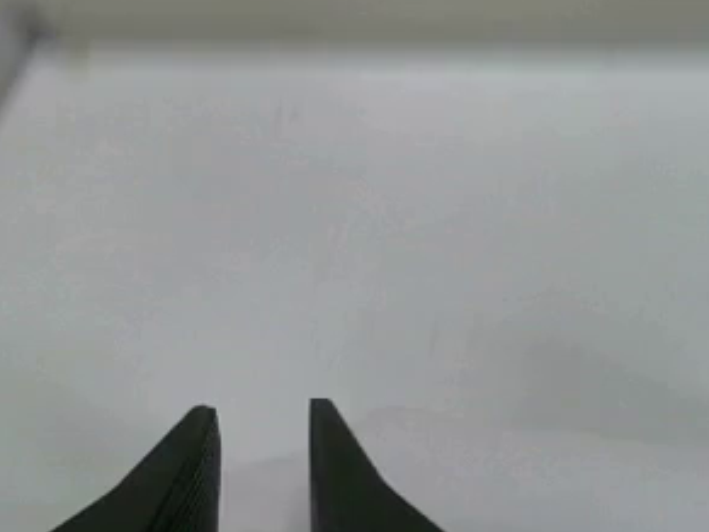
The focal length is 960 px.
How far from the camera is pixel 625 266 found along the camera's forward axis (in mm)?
532

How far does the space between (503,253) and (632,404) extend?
4.71 inches

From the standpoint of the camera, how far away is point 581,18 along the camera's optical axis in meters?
0.63

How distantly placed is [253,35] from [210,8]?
5.0cm

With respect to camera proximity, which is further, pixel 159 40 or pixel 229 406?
pixel 159 40

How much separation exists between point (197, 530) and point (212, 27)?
71.1cm

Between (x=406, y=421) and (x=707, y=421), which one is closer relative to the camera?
(x=707, y=421)

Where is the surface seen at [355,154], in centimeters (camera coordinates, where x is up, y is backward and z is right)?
(7.4, -64.7, 0.0)

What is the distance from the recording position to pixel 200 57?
76.4 centimetres

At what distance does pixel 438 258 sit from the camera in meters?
0.58

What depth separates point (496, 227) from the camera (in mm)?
575

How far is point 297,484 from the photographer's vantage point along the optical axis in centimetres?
53.6

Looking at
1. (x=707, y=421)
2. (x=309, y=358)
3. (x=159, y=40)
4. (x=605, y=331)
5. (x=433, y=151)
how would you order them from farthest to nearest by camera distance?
(x=159, y=40) > (x=433, y=151) > (x=309, y=358) > (x=605, y=331) > (x=707, y=421)

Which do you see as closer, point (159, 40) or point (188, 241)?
point (188, 241)

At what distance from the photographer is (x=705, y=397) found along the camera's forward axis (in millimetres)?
479

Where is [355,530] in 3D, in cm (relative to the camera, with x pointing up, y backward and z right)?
(-2.6, -9.3, 0.0)

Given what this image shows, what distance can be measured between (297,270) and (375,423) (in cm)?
12.5

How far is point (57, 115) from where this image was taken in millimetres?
798

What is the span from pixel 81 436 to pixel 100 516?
54.2 cm

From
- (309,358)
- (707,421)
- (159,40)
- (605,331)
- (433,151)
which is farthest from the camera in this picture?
(159,40)

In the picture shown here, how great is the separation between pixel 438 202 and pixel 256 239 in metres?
0.13

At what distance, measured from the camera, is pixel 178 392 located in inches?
23.66

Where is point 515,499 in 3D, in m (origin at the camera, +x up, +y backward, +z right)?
(-0.119, -0.487, 0.081)
